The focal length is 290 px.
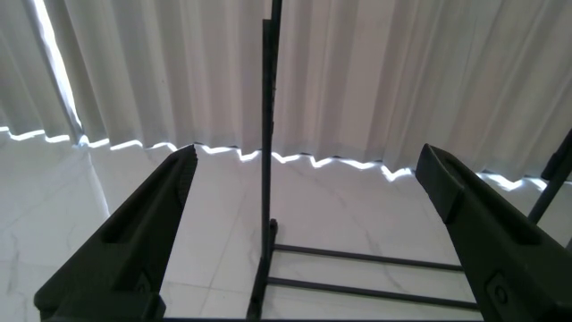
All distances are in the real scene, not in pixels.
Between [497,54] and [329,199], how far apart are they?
36.10 inches

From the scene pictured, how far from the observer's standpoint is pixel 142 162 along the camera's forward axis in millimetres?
1368

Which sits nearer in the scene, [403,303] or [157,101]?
[403,303]

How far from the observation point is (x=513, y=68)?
3.943 feet

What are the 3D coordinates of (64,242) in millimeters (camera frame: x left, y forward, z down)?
(754, 966, 266)

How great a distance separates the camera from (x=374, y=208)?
1.236 meters

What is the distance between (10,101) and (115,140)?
0.516m

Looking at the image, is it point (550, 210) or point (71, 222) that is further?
point (550, 210)

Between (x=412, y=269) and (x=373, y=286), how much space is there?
0.543 feet

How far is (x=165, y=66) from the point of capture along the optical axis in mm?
1274

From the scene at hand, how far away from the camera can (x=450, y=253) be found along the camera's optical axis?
3.443ft

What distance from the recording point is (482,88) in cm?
126.1

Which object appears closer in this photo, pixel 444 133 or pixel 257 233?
pixel 257 233

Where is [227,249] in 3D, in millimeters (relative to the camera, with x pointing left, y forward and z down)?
(206, 1006, 295)

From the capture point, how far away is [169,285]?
0.871 m

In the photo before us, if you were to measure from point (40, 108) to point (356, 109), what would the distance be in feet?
5.039

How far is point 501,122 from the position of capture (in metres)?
1.328

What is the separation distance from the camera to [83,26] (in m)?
1.201

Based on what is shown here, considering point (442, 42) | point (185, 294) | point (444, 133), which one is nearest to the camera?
point (185, 294)

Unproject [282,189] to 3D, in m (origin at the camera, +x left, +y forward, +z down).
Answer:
(0.017, 1.305, 0.112)

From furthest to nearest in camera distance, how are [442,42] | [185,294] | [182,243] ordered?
[442,42] → [182,243] → [185,294]

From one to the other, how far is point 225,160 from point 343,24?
81.0cm

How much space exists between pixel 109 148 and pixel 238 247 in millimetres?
913
